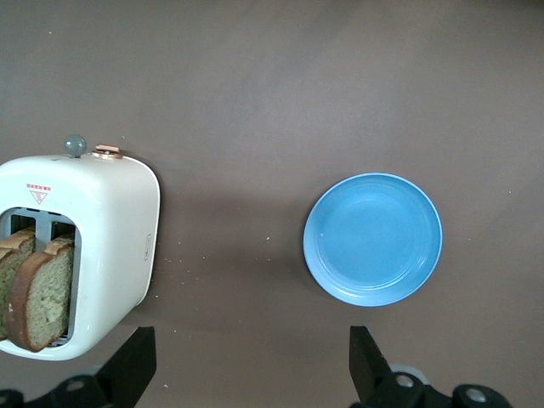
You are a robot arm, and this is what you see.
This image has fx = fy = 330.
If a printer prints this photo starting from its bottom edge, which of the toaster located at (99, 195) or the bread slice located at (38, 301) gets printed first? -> the bread slice
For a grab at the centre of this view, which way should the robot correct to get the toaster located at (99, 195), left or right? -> left
